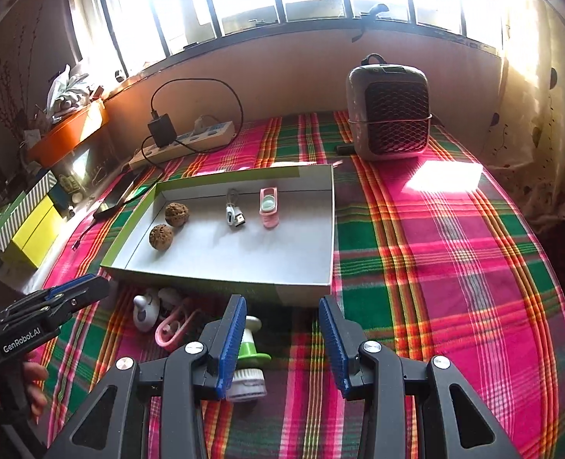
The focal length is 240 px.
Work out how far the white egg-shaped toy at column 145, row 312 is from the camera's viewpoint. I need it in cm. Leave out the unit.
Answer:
17.3
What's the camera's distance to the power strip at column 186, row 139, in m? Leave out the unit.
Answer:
0.449
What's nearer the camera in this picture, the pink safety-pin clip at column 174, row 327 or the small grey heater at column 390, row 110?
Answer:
pink safety-pin clip
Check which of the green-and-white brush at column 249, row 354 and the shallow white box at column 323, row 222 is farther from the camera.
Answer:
shallow white box
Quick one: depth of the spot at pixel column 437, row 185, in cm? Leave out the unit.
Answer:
25.1
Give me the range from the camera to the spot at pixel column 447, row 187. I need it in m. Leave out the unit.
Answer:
0.247
